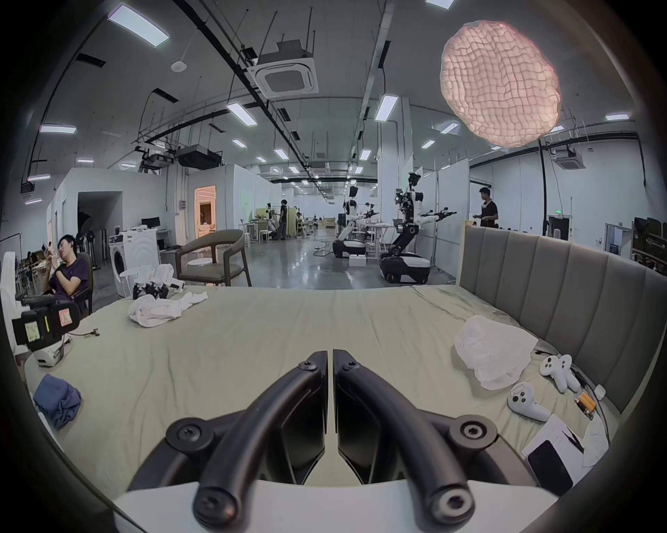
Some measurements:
Looking at the spot at 293,126 and the spot at 417,253, the camera sits closer to the spot at 417,253.
Looking at the spot at 409,321 and the spot at 286,121, the camera sits closer to the spot at 409,321.
Looking at the spot at 321,175 and the spot at 239,177, the camera sits closer to the spot at 239,177.
From the lens, the spot at 269,224 is about 6.87 meters away.
Going straight from the spot at 269,224 to the spot at 286,121 covers 4.03 meters.
From the spot at 409,321 to the spot at 239,177 it is 7.58 meters.
The distance separating the spot at 417,253 and the spot at 293,126 is roughly 6.38 meters.
